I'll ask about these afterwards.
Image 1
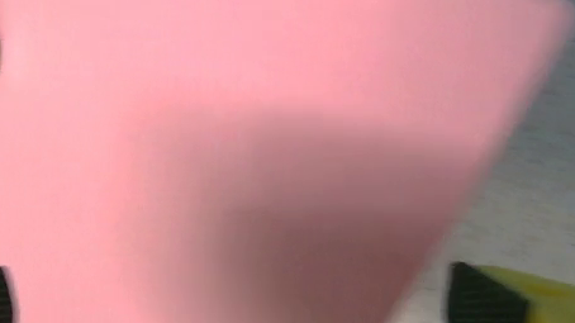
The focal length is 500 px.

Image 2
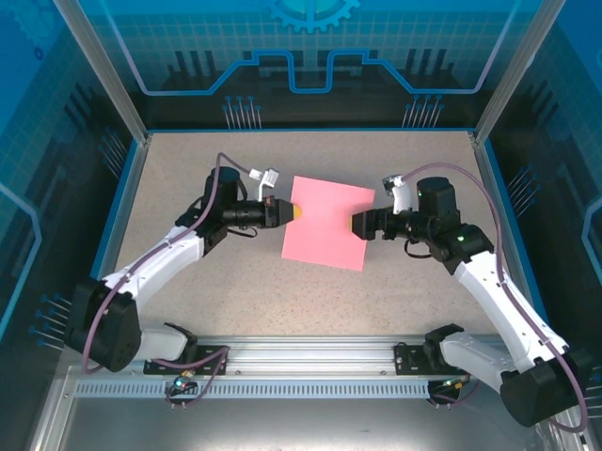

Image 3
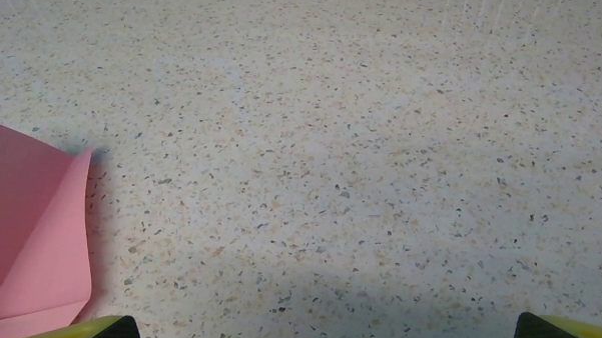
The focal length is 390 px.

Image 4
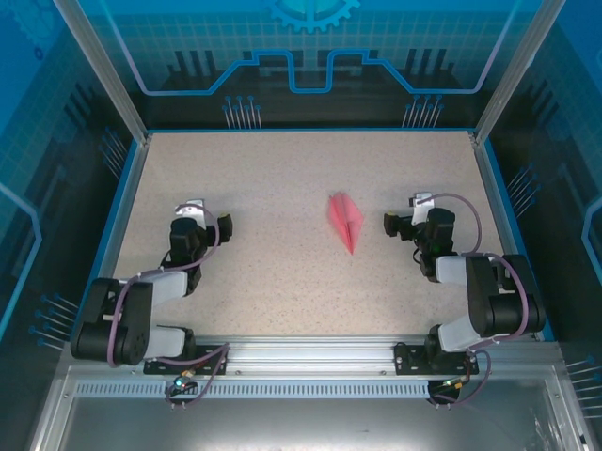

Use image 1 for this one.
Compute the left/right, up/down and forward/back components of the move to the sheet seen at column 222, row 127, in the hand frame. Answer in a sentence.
Measured from the fingertips in the gripper frame, the sheet seen at column 222, row 127 lies 0 centimetres left, 0 centimetres up and 6 centimetres forward.
